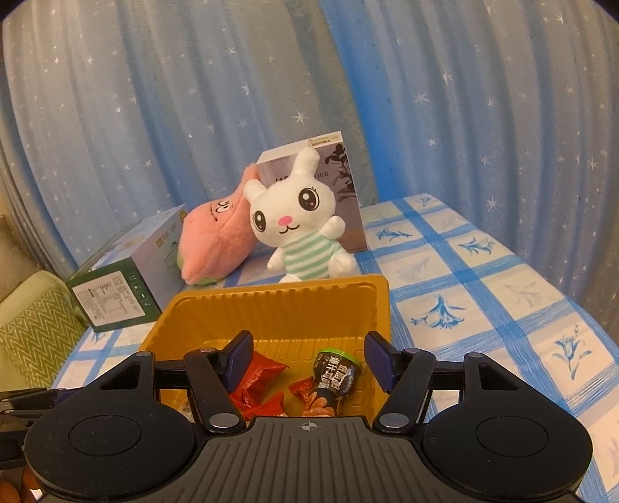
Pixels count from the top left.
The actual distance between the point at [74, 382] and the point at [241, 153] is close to 0.63 meters.
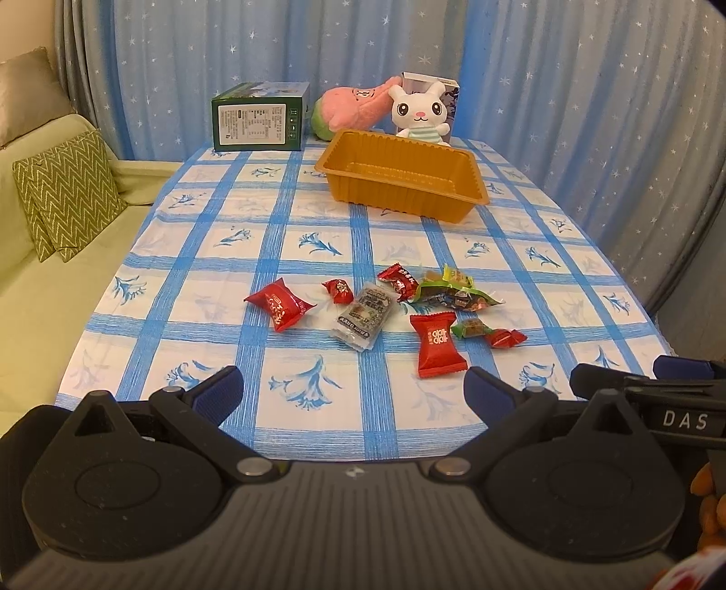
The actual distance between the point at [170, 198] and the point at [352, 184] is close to 0.32 meters.
